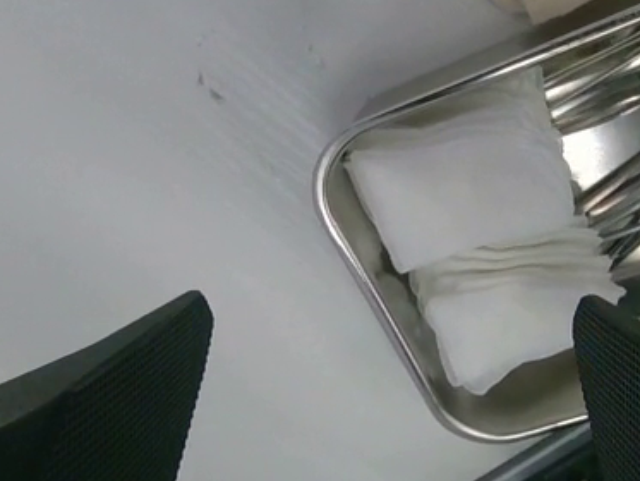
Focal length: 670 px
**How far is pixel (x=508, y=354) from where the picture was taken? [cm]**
about 26.4 centimeters

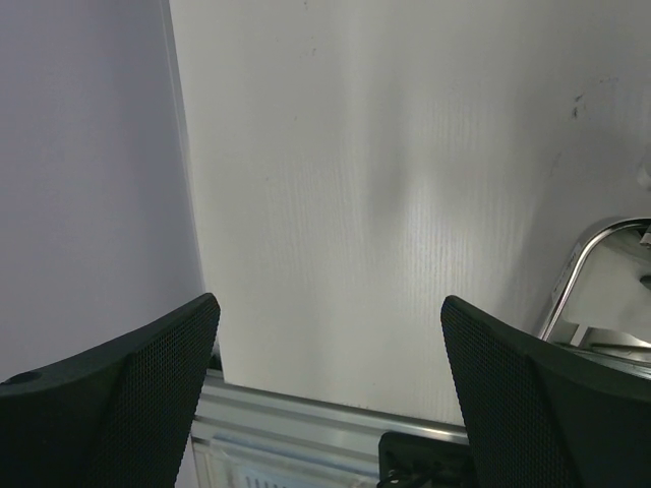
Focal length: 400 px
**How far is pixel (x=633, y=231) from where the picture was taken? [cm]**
about 23.7 centimeters

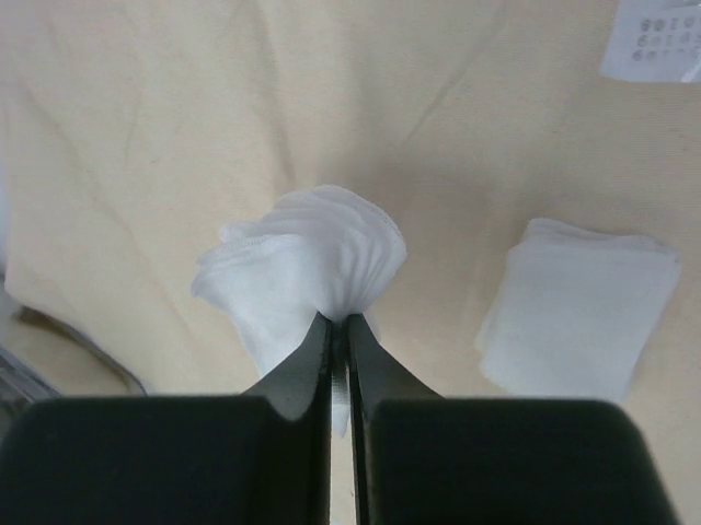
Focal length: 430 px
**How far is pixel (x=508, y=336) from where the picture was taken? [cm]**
about 17.7 centimeters

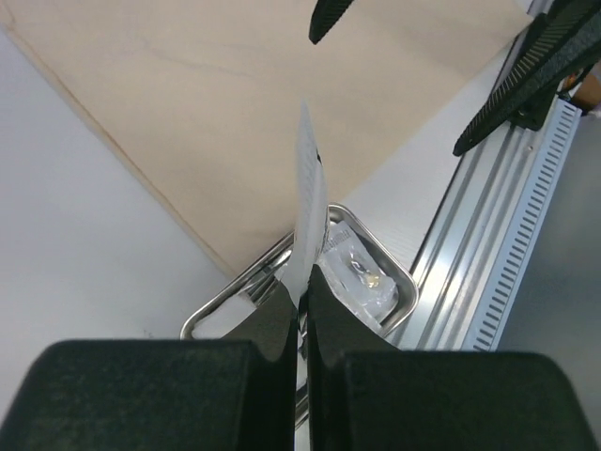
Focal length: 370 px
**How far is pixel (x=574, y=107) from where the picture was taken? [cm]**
about 53.3 centimeters

